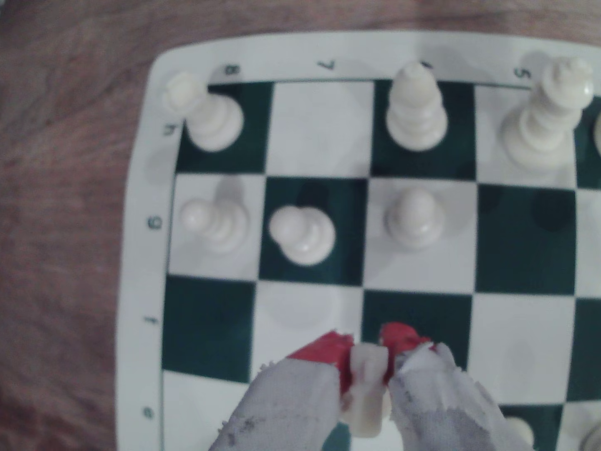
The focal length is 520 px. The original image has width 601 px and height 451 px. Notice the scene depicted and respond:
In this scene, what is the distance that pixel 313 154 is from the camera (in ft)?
0.609

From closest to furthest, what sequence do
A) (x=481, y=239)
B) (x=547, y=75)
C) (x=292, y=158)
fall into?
(x=547, y=75) < (x=481, y=239) < (x=292, y=158)

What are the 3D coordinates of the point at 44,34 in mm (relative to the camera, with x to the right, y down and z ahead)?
(-149, -110, 237)

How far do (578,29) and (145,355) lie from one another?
0.220 meters

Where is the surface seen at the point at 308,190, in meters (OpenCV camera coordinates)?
(0.003, -0.013, 0.184)

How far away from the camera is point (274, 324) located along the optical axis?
179mm

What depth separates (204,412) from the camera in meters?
0.180

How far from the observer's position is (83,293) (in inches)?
7.97

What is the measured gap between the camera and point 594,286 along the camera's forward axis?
15.3cm

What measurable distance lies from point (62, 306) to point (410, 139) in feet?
0.531

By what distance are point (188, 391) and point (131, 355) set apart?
2.9 cm

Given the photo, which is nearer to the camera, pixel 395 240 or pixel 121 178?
pixel 395 240

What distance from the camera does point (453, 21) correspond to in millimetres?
182

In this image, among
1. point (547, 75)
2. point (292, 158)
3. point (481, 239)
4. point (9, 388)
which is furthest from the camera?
point (9, 388)

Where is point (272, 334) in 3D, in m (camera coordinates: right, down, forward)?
(-0.010, 0.038, 0.179)

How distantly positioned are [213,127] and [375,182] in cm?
6.1

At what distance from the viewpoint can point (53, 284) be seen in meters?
0.208

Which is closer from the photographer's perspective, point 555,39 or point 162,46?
point 555,39

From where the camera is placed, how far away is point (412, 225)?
0.149m

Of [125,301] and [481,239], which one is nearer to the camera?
[481,239]

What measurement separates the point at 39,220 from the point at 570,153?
0.230 metres

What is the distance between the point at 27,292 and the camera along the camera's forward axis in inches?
8.32

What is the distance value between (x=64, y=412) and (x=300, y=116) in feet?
0.549
